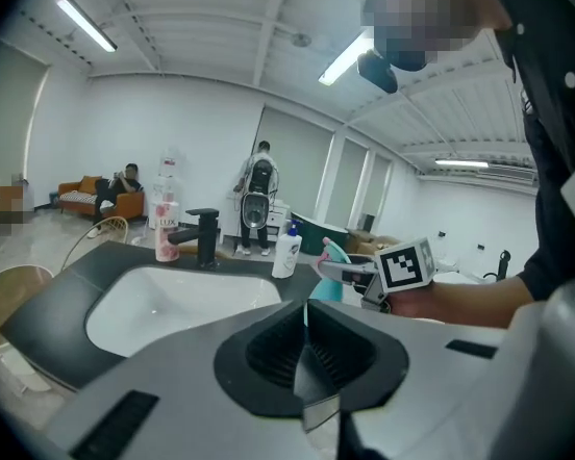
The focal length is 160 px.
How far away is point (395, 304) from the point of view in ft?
0.689

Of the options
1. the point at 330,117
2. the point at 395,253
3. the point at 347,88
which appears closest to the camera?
the point at 395,253

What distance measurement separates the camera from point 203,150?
7.757 ft

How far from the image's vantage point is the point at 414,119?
5.965ft

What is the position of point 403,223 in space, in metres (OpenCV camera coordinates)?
(3.498, -0.158, 4.032)

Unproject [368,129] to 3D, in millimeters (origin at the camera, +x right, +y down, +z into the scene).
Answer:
(1668, -2099, 2650)

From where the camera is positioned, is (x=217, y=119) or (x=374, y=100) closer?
(x=374, y=100)

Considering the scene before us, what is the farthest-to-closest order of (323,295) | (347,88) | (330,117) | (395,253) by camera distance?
1. (330,117)
2. (347,88)
3. (323,295)
4. (395,253)

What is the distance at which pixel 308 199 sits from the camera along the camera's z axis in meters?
3.254

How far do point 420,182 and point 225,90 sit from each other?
18.302 ft

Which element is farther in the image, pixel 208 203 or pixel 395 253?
pixel 208 203

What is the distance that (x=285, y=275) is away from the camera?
1.737ft

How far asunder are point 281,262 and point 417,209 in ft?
17.003

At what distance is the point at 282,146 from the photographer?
2.768 meters

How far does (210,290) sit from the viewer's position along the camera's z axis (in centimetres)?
40.2

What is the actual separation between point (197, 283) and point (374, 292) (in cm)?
43.8

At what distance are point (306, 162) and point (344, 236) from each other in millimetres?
1661

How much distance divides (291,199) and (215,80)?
2.701 metres

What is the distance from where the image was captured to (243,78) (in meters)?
1.929

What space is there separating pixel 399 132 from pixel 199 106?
12.794 feet

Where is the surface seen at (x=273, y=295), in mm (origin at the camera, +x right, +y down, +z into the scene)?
(-42, 190, 446)

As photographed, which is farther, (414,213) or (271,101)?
(414,213)

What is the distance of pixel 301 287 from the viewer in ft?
1.676
